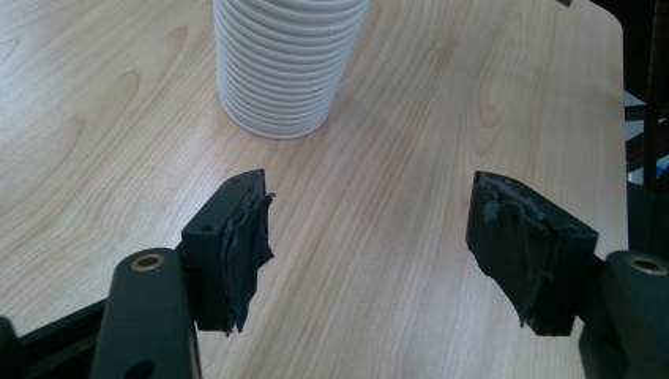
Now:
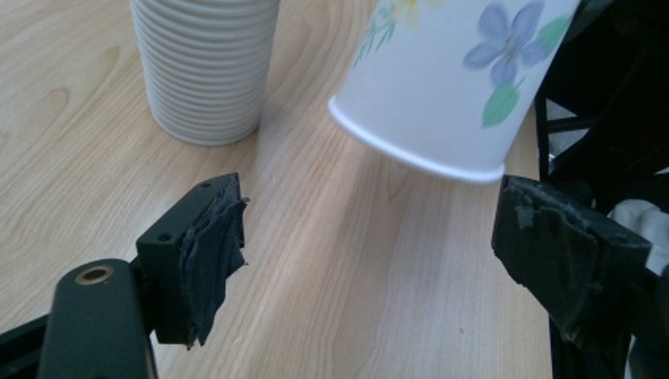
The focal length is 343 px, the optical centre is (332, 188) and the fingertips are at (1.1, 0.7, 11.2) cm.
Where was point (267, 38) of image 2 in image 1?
[350, 33]
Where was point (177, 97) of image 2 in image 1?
[251, 90]
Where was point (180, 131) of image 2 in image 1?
[249, 123]
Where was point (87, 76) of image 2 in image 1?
[156, 58]
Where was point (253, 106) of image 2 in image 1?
[324, 102]
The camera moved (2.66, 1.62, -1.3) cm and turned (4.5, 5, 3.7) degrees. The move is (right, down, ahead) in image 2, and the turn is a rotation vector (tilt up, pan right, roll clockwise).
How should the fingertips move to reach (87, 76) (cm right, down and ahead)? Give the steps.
In image 1: (156, 58)
Lens distortion: small
Corrected for the turn = (156, 58) rotated by (-4.5, -5, -3.7) degrees = (114, 95)
Shift in x = 114 − 87 = 27 px
Pixels from centre = 114 − 332 = -218 px
Depth = (focal length × move right − pixels from centre × move ahead) / shift = (343 × 2.66 − (-218) × (-1.3)) / 27 = (912.38 − 283.4) / 27 = 628.98 / 27 = 23.3 cm
Right of the camera ≈ -16.9 cm
Down from the camera ≈ -7.7 cm
Offset = (right, down, depth) − fingertips = (-16.9, -7.7, 23.3) − (1.1, 0.7, 11.2) = (-18.0, -8.4, 12.1) cm
Between the fingers? no
